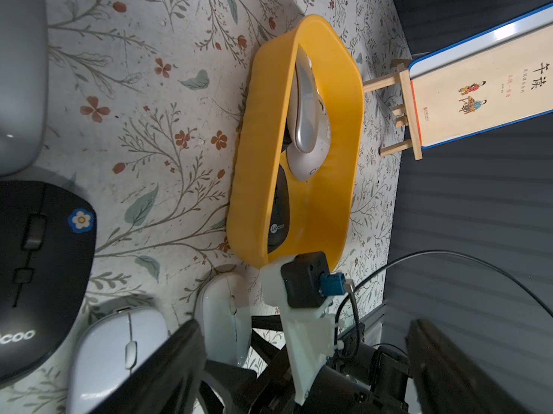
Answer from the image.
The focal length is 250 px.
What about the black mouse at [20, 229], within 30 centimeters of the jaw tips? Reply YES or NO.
YES
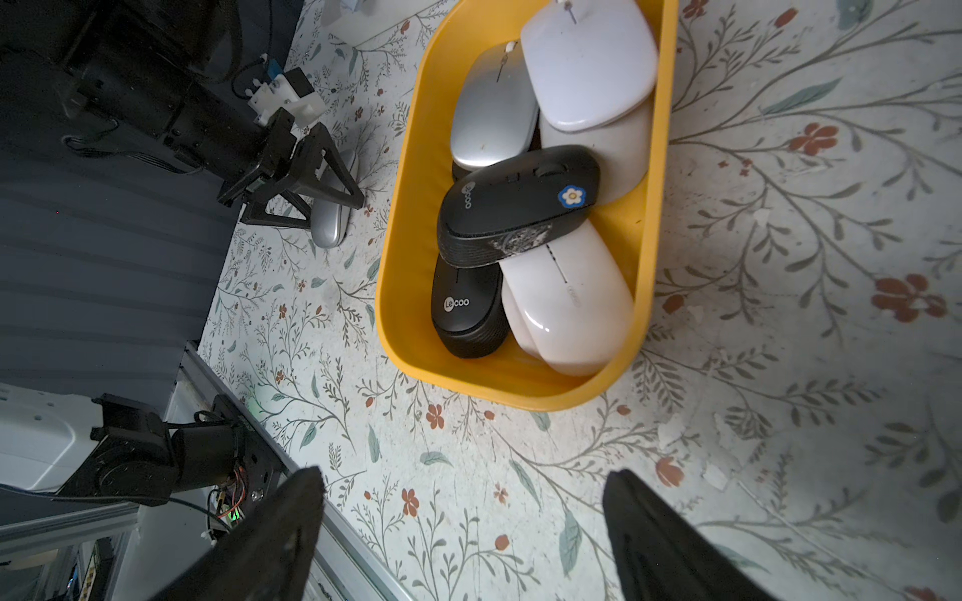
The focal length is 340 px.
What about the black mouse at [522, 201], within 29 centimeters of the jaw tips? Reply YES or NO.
YES
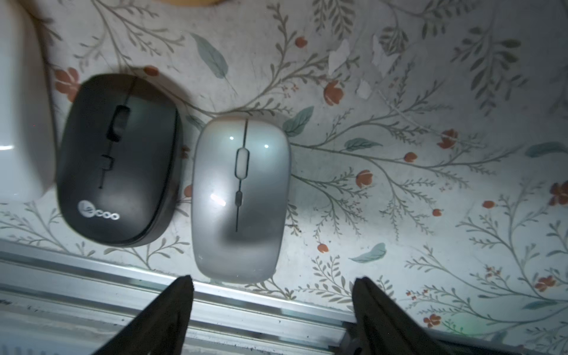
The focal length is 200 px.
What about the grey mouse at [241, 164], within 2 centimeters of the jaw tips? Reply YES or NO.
NO
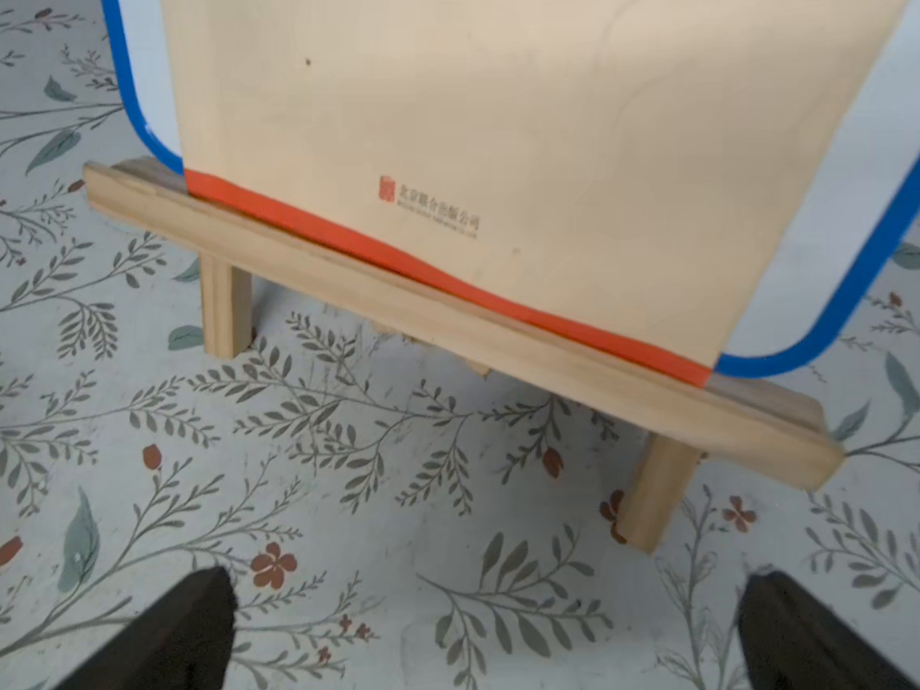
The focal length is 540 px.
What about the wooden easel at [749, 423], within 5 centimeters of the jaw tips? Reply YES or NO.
NO
